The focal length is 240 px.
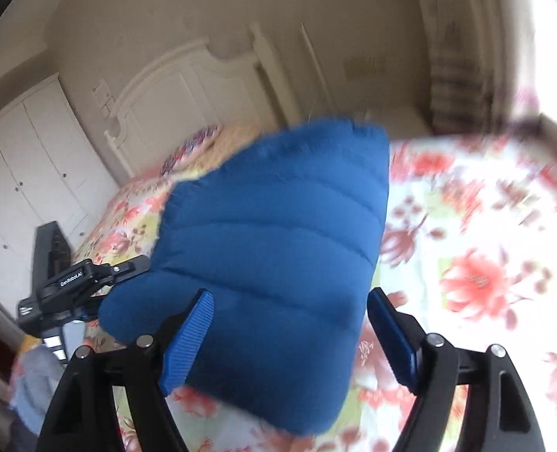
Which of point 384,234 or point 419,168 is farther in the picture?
point 419,168

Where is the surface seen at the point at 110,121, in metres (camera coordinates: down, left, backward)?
(-0.727, 1.169, -1.258)

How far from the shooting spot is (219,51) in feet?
2.820

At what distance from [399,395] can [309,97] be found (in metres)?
1.062

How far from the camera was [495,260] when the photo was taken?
6.00 inches

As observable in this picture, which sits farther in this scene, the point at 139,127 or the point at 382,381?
the point at 139,127

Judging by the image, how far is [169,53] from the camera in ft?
2.919

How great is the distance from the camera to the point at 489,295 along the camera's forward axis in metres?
0.136

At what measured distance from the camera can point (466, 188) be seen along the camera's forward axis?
226 millimetres

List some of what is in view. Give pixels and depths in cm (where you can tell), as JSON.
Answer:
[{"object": "white headboard", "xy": [182, 102], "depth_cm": 107.5}, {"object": "jacket", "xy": [276, 254]}, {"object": "bed cover", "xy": [487, 270], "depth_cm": 15.1}]

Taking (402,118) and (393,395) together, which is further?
(402,118)

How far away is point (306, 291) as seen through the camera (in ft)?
0.488

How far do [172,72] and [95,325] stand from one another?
1.173 m

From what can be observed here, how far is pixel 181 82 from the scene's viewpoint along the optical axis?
0.999 metres

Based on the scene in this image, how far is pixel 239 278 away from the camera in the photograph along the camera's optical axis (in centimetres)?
16.0

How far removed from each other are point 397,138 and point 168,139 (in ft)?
3.977

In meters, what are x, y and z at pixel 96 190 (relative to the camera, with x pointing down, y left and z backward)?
(-0.329, 1.645, -1.703)

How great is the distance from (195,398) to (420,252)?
0.256m
